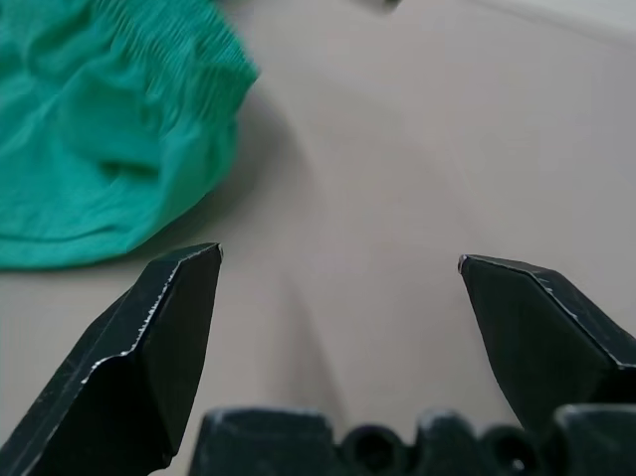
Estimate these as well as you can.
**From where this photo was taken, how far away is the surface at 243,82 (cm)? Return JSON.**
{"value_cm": 16.3}

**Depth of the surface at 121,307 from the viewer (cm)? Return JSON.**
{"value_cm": 6.3}

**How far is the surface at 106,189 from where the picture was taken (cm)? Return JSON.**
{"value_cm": 19.2}

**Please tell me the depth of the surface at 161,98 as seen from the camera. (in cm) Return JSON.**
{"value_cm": 16.4}

